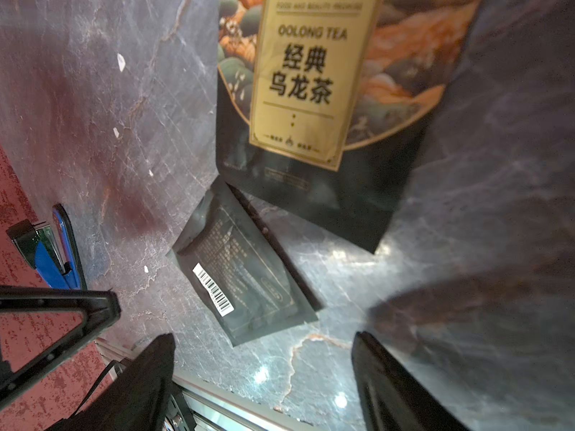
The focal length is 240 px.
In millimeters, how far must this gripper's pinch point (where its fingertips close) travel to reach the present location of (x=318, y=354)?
44

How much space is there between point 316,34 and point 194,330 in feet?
0.684

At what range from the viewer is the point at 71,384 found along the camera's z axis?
18.58 inches

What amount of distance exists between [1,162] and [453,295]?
2.500 ft

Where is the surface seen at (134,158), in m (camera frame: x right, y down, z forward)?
(-0.109, -0.038, 0.161)

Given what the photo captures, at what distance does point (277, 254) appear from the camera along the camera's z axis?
0.119 m

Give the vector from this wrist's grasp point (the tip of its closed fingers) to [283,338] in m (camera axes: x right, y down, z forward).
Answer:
(0.008, 0.016, 0.043)

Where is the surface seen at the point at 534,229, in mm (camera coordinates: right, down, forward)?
(62, 3, 69)

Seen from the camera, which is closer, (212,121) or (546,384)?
(546,384)

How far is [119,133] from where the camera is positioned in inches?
6.31

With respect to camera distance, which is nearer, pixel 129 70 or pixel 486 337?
pixel 486 337

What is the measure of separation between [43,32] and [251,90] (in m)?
0.224

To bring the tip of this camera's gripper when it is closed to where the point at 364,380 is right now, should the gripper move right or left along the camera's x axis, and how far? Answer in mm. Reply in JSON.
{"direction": "right", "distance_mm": 37}

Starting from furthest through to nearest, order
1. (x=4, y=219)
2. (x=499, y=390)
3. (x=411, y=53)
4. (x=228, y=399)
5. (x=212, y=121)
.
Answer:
(x=4, y=219) → (x=228, y=399) → (x=212, y=121) → (x=499, y=390) → (x=411, y=53)

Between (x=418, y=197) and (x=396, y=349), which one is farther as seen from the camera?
(x=396, y=349)

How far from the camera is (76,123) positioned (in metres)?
0.193

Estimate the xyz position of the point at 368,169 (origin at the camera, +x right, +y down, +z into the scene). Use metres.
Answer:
(0.025, -0.014, 0.081)

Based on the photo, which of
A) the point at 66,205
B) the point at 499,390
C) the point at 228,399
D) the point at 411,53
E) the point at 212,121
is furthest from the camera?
the point at 66,205

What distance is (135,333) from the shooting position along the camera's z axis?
0.303m

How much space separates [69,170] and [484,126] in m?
0.342

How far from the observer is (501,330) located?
0.081 metres

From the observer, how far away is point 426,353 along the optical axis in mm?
97

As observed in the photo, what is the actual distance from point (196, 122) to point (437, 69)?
0.100 meters

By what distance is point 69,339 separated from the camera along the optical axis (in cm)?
11.3

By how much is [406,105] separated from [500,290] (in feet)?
0.185

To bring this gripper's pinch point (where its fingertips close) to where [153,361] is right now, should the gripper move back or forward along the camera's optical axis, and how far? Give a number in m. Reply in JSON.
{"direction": "back", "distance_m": 0.020}

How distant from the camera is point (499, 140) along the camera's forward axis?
0.066 m
